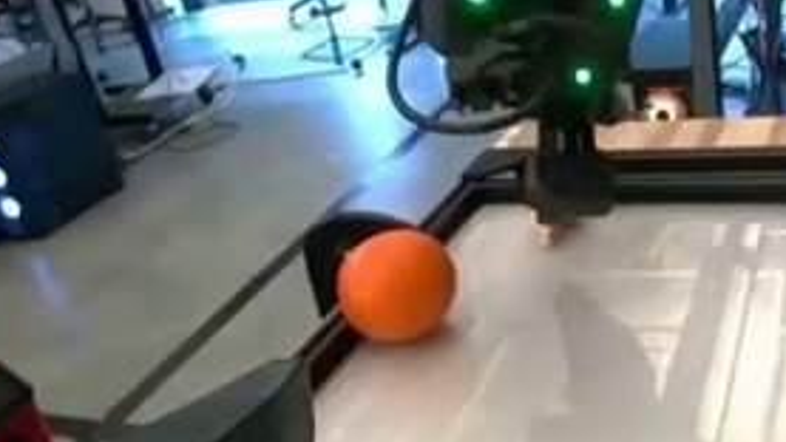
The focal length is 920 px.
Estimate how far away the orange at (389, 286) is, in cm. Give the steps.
Physical span ≈ 7.4 cm
Opposite edges: (339, 286), (455, 286)
Span in the image = 455 - 339 = 116 px
Distance = focal length × physical span / span in the image = 920 × 7.4 / 116 = 58.7 cm
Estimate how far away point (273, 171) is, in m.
3.38
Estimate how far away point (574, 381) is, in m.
0.54
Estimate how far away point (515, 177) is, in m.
0.79
